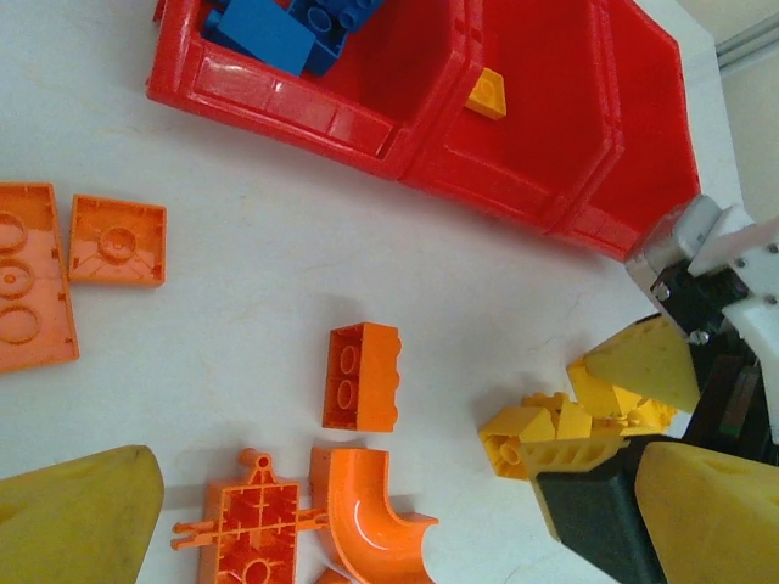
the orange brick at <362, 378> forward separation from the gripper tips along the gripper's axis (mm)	103
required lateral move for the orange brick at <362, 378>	left
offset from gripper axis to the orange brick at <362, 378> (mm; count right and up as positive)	[-15, -53]
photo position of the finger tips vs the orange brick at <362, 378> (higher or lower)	lower
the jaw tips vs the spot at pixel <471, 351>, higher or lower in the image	lower
